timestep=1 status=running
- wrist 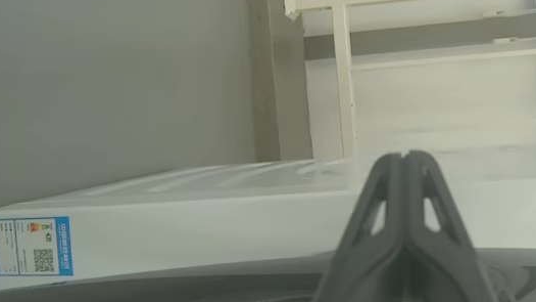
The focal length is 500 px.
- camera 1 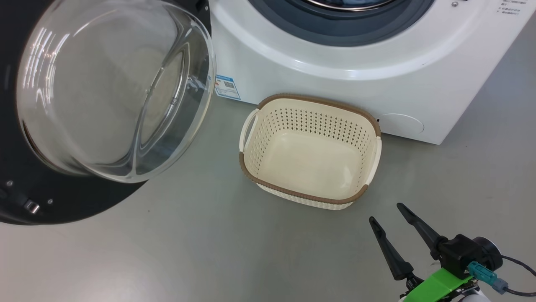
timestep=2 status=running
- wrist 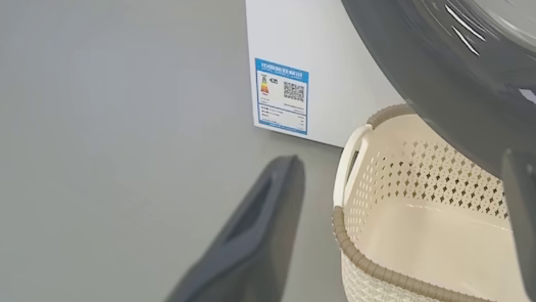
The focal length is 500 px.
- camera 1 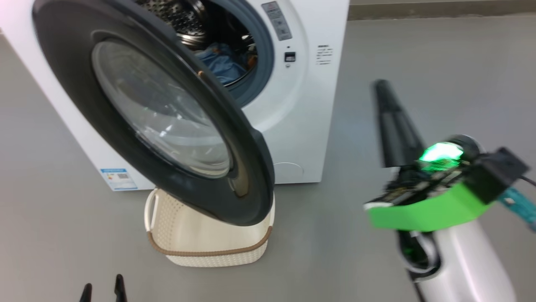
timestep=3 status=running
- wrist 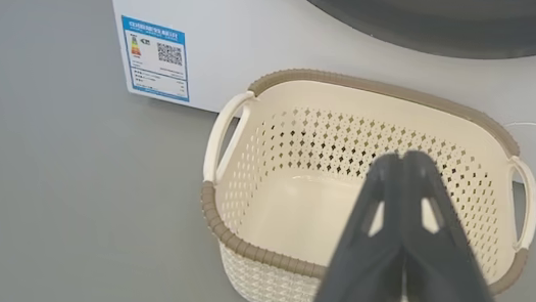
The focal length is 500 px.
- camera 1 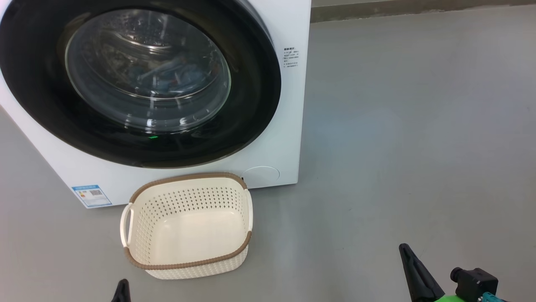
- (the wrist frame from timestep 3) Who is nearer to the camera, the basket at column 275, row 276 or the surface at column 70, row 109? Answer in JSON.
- {"value": "basket at column 275, row 276"}
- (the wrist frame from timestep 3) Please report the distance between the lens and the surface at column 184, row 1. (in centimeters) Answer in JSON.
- {"value_cm": 48.8}
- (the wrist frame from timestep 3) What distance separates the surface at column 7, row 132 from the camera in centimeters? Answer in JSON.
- {"value_cm": 59.1}
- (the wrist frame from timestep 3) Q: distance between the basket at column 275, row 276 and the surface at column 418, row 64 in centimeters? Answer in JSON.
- {"value_cm": 23.2}
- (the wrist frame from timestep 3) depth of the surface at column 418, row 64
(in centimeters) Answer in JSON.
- {"value_cm": 46.8}
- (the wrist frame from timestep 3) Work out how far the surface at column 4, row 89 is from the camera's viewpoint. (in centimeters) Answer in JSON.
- {"value_cm": 62.6}
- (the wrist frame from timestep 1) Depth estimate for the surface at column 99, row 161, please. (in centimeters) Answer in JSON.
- {"value_cm": 77.8}
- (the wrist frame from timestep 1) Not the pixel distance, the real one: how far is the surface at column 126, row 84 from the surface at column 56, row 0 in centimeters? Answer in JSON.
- {"value_cm": 15.5}
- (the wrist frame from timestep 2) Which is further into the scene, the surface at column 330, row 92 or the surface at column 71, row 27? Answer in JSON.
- {"value": "surface at column 71, row 27"}
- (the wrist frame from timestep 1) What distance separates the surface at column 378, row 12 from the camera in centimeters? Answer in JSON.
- {"value_cm": 107.4}
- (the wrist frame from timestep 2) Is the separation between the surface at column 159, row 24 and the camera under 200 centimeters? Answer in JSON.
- {"value": true}
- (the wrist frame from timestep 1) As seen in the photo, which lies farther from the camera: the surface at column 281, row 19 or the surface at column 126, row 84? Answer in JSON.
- {"value": "surface at column 281, row 19"}
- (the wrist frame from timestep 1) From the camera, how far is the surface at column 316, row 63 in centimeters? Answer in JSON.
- {"value_cm": 113.7}
